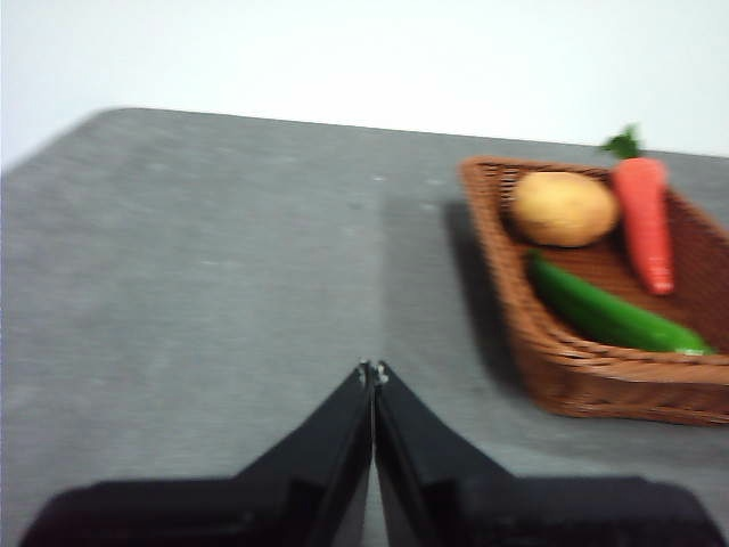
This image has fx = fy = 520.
Project the fingertip-to-red-orange carrot vector onto the approach axis: how long is it? -> 0.289 m
Project the fingertip-to-yellow-brown potato vector onto the approach axis: how long is it? -> 0.286 m
Project the fingertip-to-dark-green pepper vector onto the approach axis: how long is it? -> 0.177 m
Project the fingertip-to-brown wicker basket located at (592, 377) vector onto the approach axis: how long is it? -> 0.091 m
Where does the red-orange carrot sit, left or right, with respect to the gripper? -> Right
